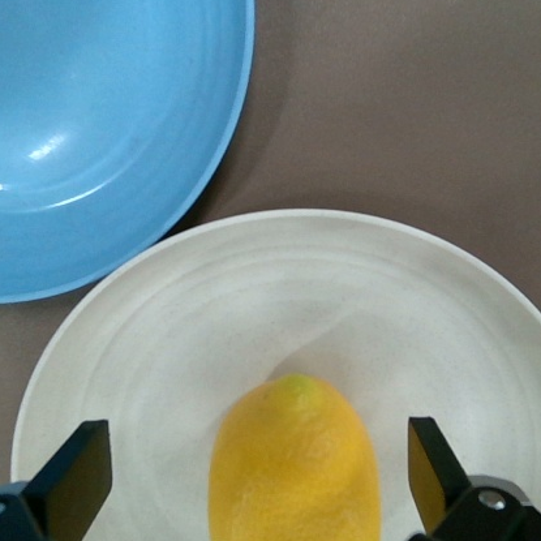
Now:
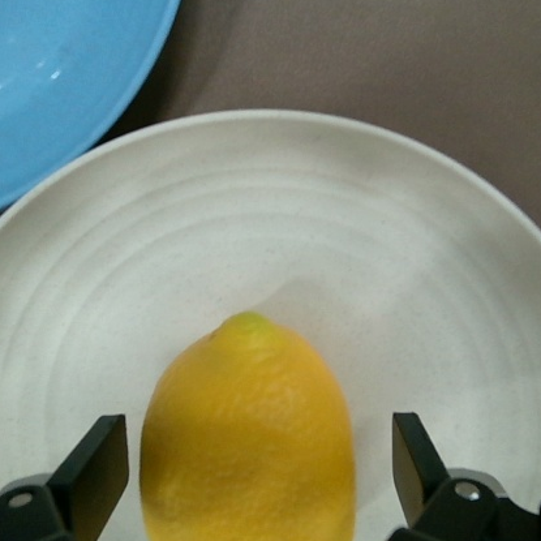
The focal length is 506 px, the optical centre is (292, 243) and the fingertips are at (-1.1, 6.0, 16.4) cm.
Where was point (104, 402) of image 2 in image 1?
[166, 432]
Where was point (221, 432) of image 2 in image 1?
[277, 476]
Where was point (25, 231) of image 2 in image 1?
[106, 299]
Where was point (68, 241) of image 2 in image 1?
[138, 303]
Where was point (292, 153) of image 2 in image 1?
[329, 235]
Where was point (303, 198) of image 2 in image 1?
[337, 268]
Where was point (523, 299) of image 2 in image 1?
[521, 354]
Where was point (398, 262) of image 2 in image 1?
[416, 320]
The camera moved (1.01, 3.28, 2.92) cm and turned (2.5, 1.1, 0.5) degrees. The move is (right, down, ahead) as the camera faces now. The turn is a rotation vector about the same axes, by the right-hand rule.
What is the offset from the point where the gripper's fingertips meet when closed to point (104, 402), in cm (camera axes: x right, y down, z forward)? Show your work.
In image 1: (166, 432)
Lens distortion: small
Corrected for the turn = (166, 432) rotated by (-2.5, -1.1, -0.5) degrees = (155, 460)
Disparity in y = 460 - 402 = 58 px
Pixels from centre = 460 - 243 = 217 px
Depth = (focal length · move down - pixels from centre · move ahead) / disparity = (506 · 3.28 - 217 · 2.92) / 58 = (1659.68 - 633.64) / 58 = 1026.04 / 58 = 17.7 cm
Right of the camera = (x - centre x) · depth / focal length = (104 - 292) · 17.7 / 506 = -6.6 cm
Down from the camera = (y - centre y) · depth / focal length = (402 - 243) · 17.7 / 506 = 5.6 cm
From the fingertips = (right, down, depth) - fingertips = (-6.6, 5.6, 17.7) - (-1.1, 6.0, 16.4) = (-5.5, -0.4, 1.3) cm
Is that point where the fingertips would close? no
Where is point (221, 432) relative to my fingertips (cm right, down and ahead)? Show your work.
In image 1: (277, 476)
Lens distortion: small
Corrected for the turn = (277, 476) rotated by (-2.5, -1.1, -0.5) degrees = (269, 504)
Disparity in y = 504 - 432 = 72 px
Pixels from centre = 504 - 243 = 261 px
Depth = (focal length · move down - pixels from centre · move ahead) / disparity = (506 · 3.28 - 261 · 2.92) / 72 = (1659.68 - 762.12) / 72 = 897.56 / 72 = 12.5 cm
Right of the camera = (x - centre x) · depth / focal length = (221 - 292) · 12.5 / 506 = -1.8 cm
Down from the camera = (y - centre y) · depth / focal length = (432 - 243) · 12.5 / 506 = 4.7 cm
From the fingertips = (right, down, depth) - fingertips = (-1.8, 4.7, 12.5) - (-1.1, 6.0, 16.4) = (-0.7, -1.3, -3.9) cm
Is that point where the fingertips would close? maybe
